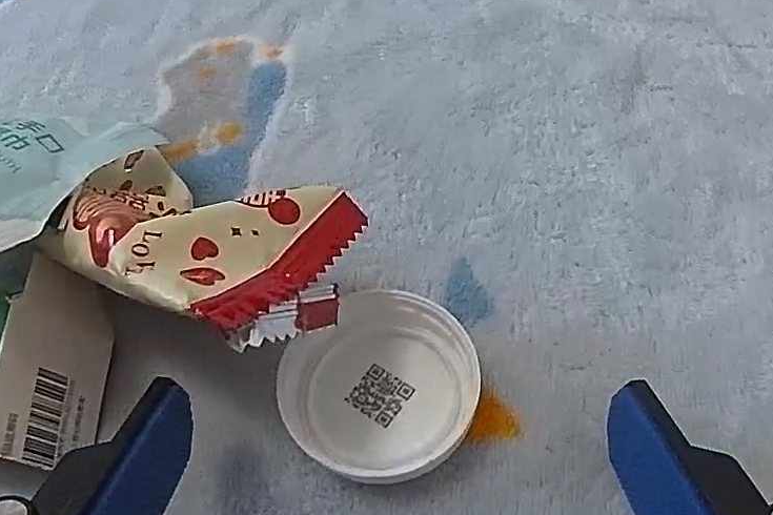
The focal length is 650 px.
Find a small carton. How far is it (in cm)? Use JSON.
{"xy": [1, 375], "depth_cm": 11.7}
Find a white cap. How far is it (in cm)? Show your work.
Pixel: (381, 389)
Opposite edges: (308, 453), (456, 321)
Apparent size = √((456 - 308)² + (453 - 321)²) = 198 px
Actual size ≈ 4.2 cm
Depth = focal length · actual size / apparent size = 650 · 4.2 / 198 = 13.8 cm
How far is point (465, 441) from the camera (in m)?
0.125
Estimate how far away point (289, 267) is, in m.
0.110
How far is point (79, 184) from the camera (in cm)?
13.2
